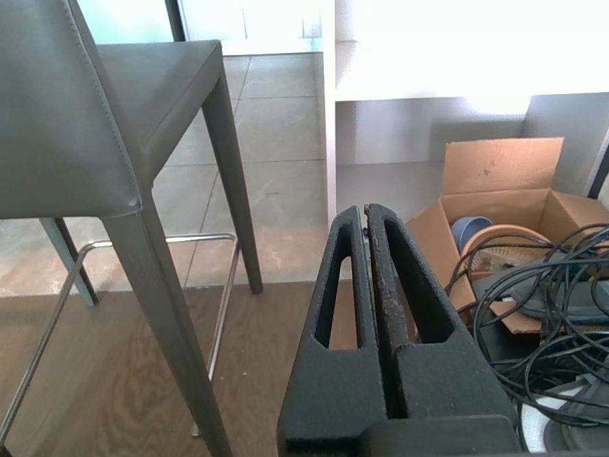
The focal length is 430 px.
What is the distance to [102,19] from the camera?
2.276 m

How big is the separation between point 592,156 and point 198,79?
0.806 m

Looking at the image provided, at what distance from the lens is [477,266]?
781 millimetres

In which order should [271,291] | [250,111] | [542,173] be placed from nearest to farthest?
1. [542,173]
2. [271,291]
3. [250,111]

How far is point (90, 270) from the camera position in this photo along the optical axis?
111.6 centimetres

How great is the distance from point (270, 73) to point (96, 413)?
5.969 feet

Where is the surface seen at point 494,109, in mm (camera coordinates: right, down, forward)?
(509, -320, 1128)

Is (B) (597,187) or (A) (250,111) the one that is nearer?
(B) (597,187)

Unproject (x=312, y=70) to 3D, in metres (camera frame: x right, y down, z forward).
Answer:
(0.040, -0.808, 2.219)

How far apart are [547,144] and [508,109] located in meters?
0.348

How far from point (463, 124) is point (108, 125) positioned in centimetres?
101.9

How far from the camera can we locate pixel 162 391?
0.839m

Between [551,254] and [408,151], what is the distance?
0.593 metres

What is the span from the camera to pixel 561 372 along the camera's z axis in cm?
48.8

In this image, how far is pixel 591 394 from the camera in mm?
456

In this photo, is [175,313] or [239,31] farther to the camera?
[239,31]

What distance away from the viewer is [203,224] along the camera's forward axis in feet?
4.083

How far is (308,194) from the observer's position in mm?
1336

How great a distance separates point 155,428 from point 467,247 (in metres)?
0.662

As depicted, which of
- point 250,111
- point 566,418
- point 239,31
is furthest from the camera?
point 239,31

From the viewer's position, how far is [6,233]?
1.267 m

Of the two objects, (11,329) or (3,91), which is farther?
(11,329)

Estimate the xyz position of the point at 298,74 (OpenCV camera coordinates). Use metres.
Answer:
(-0.032, -0.782, 2.201)
